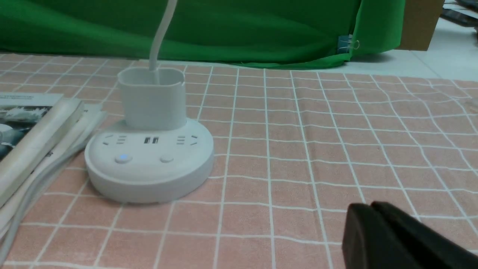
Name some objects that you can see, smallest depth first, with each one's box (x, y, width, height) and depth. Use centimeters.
1. white power strip: [85, 119, 129, 84]; 33.5 cm
2. white desk lamp: [85, 0, 129, 203]; 35.3 cm
3. magazine: [0, 93, 84, 114]; 36.8 cm
4. magazine: [0, 105, 106, 133]; 45.2 cm
5. green cloth: [0, 0, 405, 69]; 64.1 cm
6. brown cardboard box: [397, 0, 47, 51]; 72.1 cm

